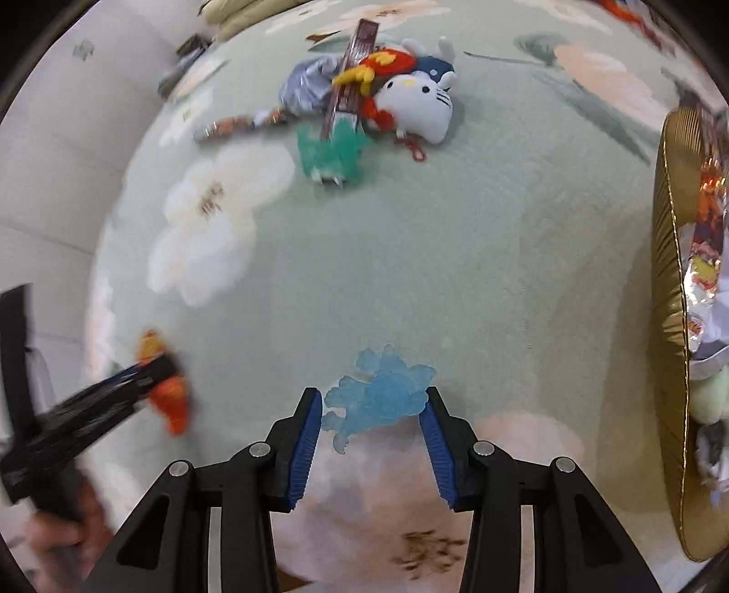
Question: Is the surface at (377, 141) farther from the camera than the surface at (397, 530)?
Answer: Yes

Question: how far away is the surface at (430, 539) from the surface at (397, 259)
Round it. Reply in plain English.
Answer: Measured point to point, the surface at (397, 259) and the surface at (430, 539) are 15 centimetres apart.

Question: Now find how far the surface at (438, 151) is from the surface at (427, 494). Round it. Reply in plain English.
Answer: The distance separating the surface at (427, 494) and the surface at (438, 151) is roughly 20 centimetres.

